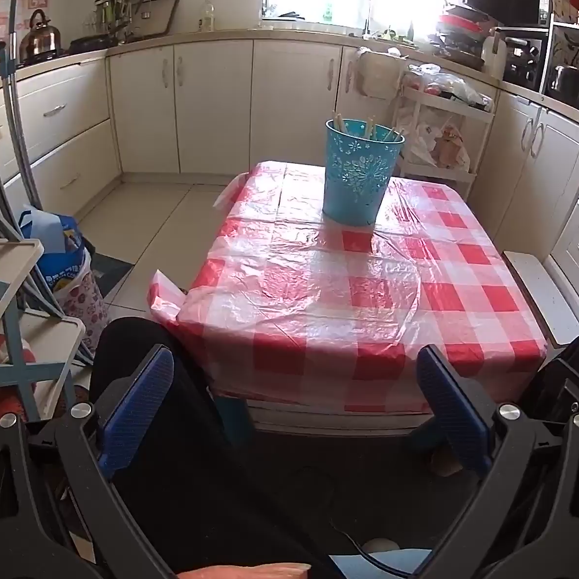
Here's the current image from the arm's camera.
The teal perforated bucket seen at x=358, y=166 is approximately 10.8cm in width.
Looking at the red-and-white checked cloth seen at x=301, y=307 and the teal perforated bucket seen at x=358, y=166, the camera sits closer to the red-and-white checked cloth.
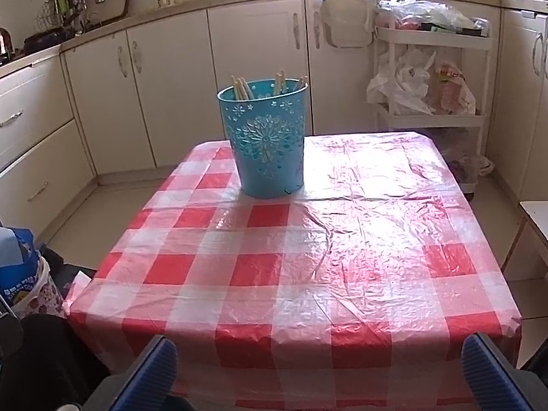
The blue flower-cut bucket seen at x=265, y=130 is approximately 11.0cm in width.
